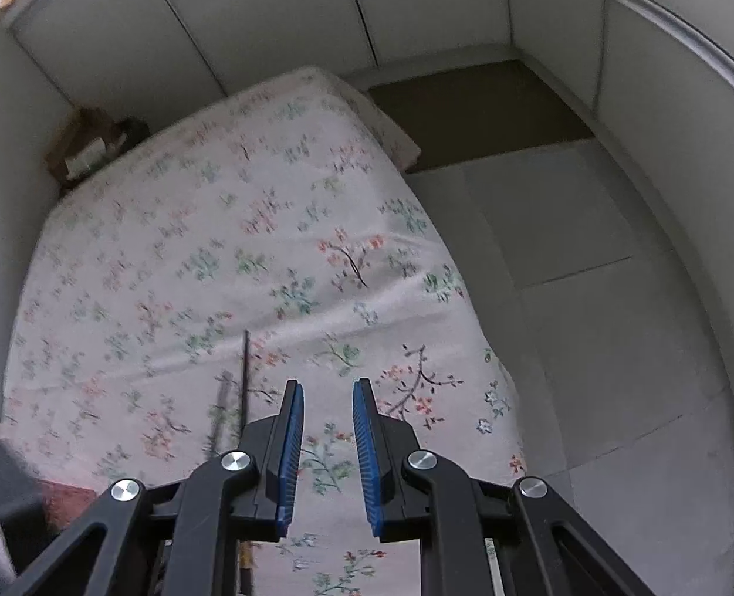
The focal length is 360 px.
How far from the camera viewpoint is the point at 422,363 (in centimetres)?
22.5

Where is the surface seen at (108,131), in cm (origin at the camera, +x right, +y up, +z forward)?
(-55.5, 37.5, 58.1)

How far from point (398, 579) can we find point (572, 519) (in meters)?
0.162

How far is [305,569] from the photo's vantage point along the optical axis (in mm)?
176

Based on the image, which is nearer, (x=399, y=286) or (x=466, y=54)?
(x=399, y=286)

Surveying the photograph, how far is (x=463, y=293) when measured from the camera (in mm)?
255

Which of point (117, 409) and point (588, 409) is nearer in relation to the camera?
point (117, 409)

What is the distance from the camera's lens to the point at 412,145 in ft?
2.018

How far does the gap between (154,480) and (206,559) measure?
251 mm

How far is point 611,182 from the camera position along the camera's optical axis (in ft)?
1.997

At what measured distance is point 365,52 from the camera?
776mm

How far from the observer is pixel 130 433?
0.817ft

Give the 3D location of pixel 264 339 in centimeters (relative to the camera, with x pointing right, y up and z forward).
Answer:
(-7.6, -3.1, 26.2)

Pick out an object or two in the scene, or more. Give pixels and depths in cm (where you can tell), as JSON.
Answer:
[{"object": "dark holder", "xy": [2, 474]}, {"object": "black chopstick", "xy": [246, 379], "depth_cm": 25.0}]

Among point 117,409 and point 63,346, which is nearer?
point 117,409

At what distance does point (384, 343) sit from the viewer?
0.781 ft

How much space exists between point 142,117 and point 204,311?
844 mm

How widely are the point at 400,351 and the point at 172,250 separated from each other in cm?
26.0
